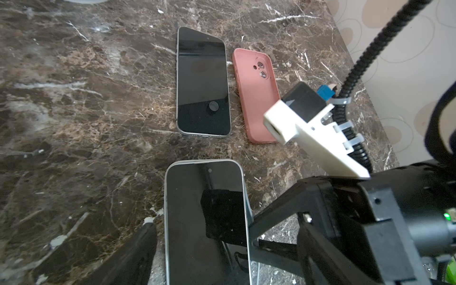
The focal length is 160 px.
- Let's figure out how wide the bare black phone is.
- Approx. 72 millimeters.
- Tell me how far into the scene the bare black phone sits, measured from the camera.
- Approx. 214 millimeters.
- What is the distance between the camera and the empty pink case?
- Approx. 258 millimeters.
